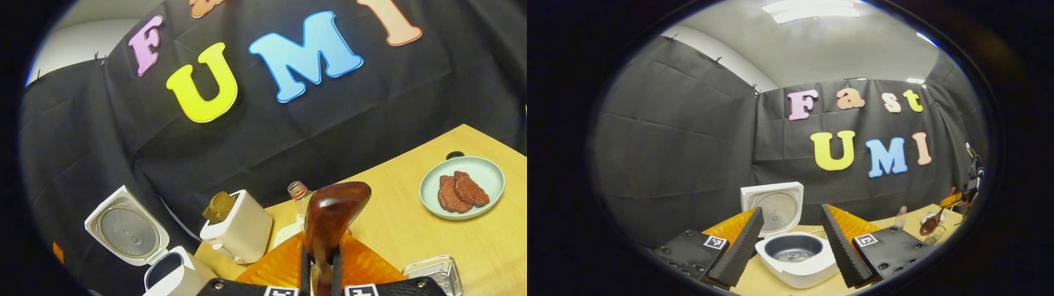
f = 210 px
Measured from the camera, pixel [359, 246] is 10.2cm away.
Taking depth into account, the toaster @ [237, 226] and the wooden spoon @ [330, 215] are 50.0cm apart.
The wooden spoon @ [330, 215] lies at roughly 8.3cm from the camera.
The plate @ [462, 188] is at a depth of 25.9cm.
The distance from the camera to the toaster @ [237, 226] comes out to 52.5cm.
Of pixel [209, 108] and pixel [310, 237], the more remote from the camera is pixel [209, 108].
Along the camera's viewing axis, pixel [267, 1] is 63.6cm out.
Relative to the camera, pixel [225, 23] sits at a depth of 71.5cm.
